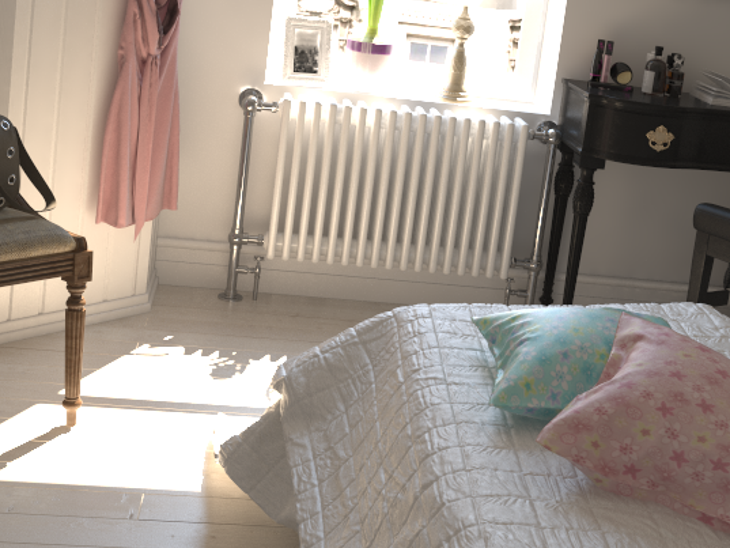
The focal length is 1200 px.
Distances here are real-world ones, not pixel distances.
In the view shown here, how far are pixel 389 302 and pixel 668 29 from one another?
4.30 feet

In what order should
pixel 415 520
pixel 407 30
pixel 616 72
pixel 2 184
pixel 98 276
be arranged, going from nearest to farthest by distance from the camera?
pixel 415 520 < pixel 2 184 < pixel 98 276 < pixel 616 72 < pixel 407 30

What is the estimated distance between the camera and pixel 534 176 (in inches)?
158

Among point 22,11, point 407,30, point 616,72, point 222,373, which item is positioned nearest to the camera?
point 22,11

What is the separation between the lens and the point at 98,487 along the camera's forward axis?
265 cm

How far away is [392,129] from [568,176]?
2.07 ft

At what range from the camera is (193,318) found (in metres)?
3.72

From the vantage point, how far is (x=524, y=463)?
1765 millimetres

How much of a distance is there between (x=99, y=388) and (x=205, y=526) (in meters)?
0.74

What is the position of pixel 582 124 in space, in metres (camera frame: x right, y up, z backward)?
(0.67, 0.46, -3.65)

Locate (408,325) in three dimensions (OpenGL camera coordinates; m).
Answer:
(0.09, -0.10, -2.34)

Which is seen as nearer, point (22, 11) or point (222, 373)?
point (22, 11)

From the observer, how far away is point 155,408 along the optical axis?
3.06 metres

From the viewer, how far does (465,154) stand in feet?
12.5

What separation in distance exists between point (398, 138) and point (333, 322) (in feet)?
2.05

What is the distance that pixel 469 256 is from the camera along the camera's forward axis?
3.95m

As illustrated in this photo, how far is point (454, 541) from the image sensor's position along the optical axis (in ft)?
5.13

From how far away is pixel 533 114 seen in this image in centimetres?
395

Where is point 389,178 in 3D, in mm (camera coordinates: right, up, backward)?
(81, 316, -3973)

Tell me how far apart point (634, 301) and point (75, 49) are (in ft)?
6.74

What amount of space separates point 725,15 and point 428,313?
209 centimetres

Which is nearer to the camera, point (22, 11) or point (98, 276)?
point (22, 11)

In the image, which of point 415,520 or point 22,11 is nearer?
point 415,520
